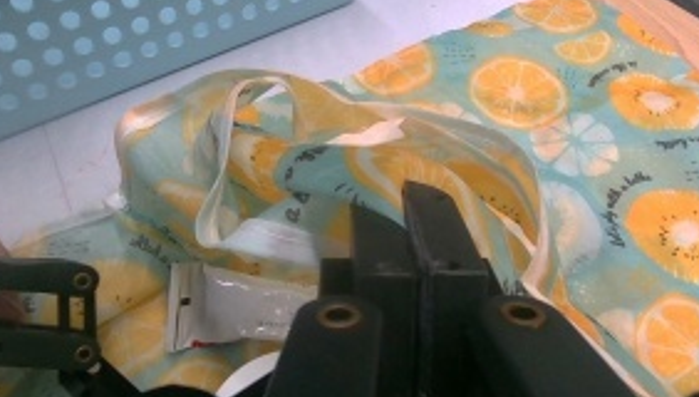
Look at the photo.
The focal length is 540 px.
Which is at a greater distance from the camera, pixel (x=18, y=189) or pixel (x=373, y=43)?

pixel (x=373, y=43)

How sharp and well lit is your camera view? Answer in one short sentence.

The view is adequately lit but soft and slightly blurry, with some washed-out highlights.

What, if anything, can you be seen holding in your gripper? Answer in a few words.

Nothing clearly visible

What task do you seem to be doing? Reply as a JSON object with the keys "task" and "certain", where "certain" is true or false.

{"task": "reaching into or handling a fruit-print bag, perhaps to pack or unpack it", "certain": false}

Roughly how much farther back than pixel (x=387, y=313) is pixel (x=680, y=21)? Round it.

27cm

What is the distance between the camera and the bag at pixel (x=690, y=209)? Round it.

23cm

